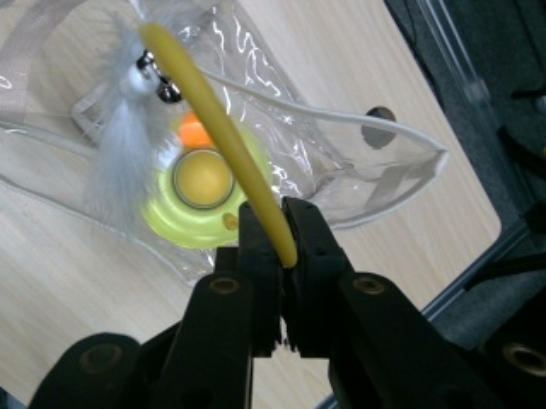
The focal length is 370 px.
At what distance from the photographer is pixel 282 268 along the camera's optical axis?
0.279 ft

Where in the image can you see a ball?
(198, 200)

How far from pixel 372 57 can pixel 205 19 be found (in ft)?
0.657

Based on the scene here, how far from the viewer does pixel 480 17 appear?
48.65 inches

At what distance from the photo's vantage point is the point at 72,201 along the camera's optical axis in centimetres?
36.4

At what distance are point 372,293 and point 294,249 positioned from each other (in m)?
0.020

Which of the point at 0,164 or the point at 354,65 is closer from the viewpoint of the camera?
the point at 0,164

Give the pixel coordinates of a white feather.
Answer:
(125, 142)

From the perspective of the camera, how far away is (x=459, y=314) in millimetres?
1397

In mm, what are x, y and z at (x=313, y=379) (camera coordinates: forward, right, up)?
(497, 52, -232)

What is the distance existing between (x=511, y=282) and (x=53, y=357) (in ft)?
5.016

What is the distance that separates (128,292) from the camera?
39.7cm

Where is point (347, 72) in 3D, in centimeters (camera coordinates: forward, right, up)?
(44.0, 8.5, 15.4)

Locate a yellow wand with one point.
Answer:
[219, 128]

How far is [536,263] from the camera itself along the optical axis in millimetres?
1289

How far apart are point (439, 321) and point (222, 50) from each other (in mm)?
1323

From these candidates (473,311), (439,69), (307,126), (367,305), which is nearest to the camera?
(367,305)

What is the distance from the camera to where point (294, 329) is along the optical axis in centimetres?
8.2

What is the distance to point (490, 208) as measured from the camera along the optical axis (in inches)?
21.49

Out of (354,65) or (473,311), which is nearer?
(354,65)
